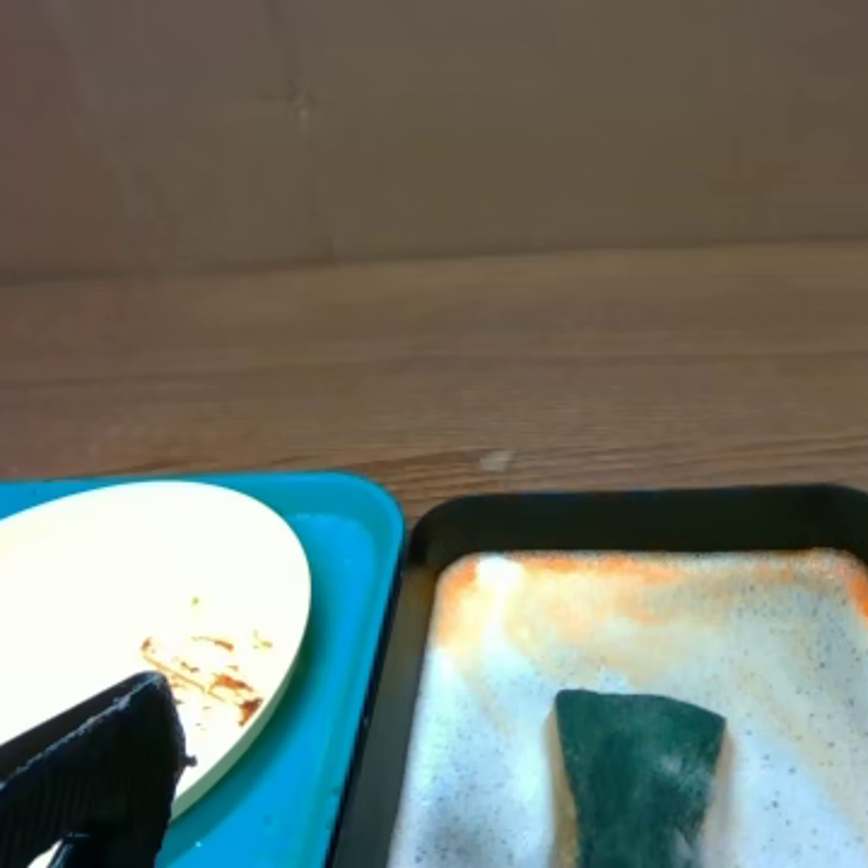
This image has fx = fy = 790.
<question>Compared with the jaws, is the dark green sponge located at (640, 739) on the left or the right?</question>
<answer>Should be right.</answer>
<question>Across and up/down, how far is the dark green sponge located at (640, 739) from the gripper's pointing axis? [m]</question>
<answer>In the gripper's frame, pointing the fingers straight at the dark green sponge located at (640, 739) calls for a shift of 0.027 metres right and 0.111 metres down.</answer>
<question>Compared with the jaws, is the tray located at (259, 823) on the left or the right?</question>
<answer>Should be left.</answer>
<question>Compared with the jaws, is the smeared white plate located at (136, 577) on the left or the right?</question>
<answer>Should be left.</answer>
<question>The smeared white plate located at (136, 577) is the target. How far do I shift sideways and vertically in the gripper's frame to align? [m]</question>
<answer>The alignment correction needed for the smeared white plate located at (136, 577) in the gripper's frame is 0.184 metres left and 0.130 metres down.</answer>
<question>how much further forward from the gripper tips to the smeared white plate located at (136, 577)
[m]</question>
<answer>The smeared white plate located at (136, 577) is 0.212 metres ahead.</answer>
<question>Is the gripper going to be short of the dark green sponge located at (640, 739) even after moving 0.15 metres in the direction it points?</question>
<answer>No.</answer>
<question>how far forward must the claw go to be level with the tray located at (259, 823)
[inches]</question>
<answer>The tray located at (259, 823): 4.0 inches.</answer>
